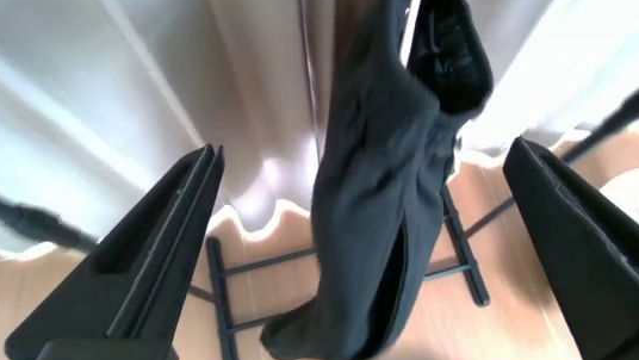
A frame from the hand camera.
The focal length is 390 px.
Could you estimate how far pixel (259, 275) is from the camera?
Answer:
116.3 centimeters
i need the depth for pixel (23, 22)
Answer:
43.3 centimeters
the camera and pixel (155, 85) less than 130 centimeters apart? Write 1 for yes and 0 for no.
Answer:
1
